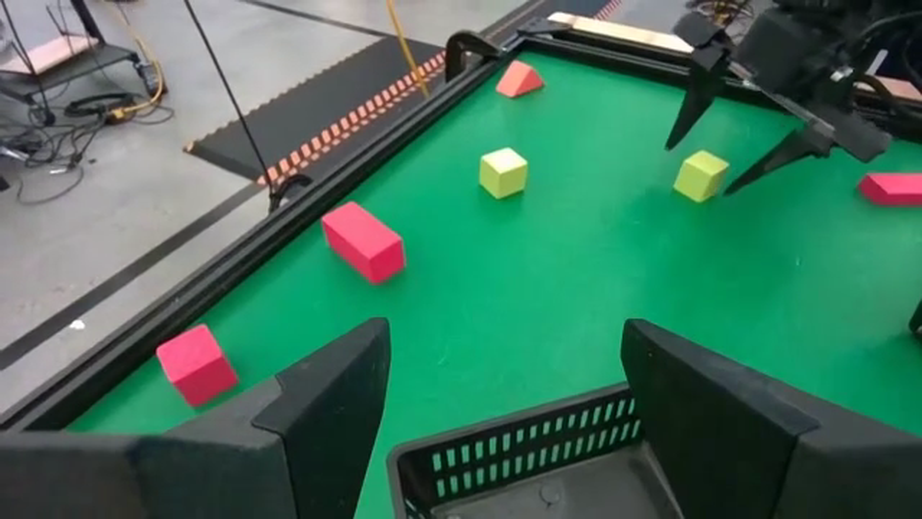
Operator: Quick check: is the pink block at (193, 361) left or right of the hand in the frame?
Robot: Left
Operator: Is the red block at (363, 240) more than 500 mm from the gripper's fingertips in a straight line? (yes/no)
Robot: No
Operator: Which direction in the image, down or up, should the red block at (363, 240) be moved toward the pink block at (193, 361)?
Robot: Down
